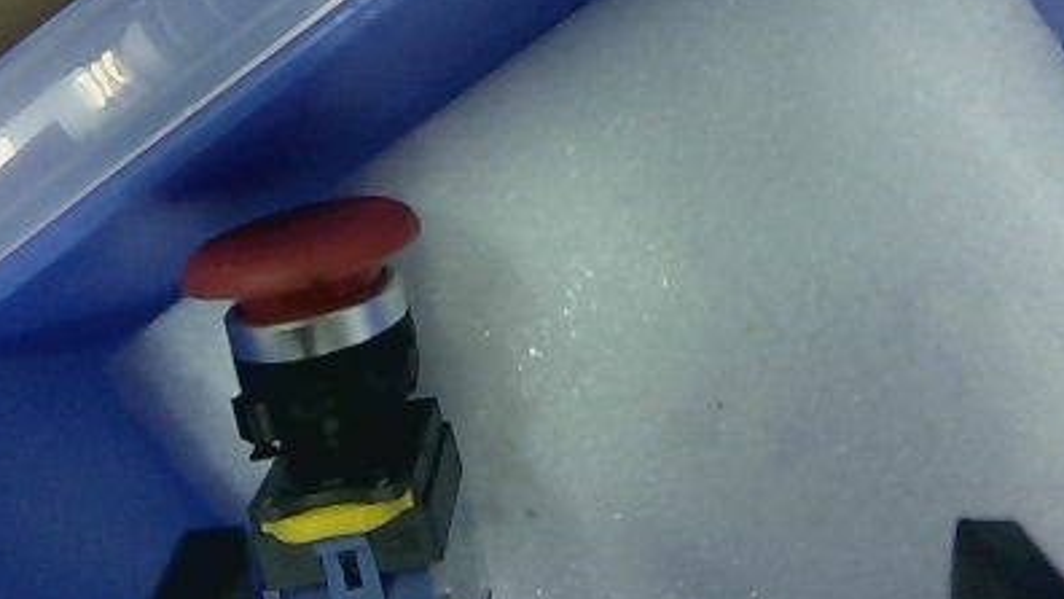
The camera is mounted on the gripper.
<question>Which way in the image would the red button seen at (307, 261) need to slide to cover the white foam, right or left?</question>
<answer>Right</answer>
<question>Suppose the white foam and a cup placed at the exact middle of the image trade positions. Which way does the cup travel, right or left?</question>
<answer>Right</answer>
